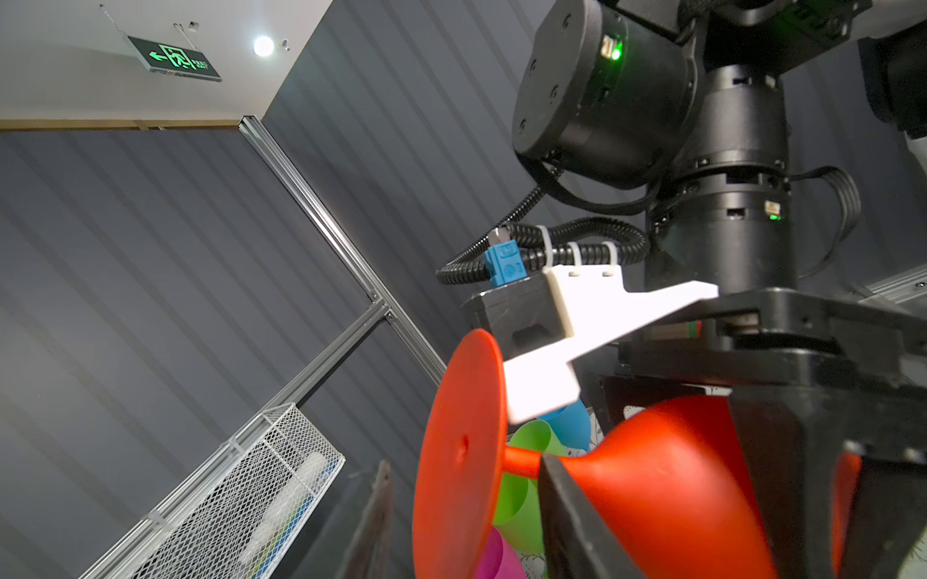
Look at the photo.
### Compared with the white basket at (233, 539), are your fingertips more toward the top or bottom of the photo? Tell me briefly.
The fingertips are nearer the top of the photo than the white basket at (233, 539).

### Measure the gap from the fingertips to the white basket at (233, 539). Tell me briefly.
The fingertips are 0.430 m from the white basket.

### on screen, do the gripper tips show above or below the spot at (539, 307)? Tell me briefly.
In the photo, the gripper tips are below the spot at (539, 307).

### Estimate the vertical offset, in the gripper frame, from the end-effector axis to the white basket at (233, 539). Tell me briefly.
The gripper should go 0.310 m down.

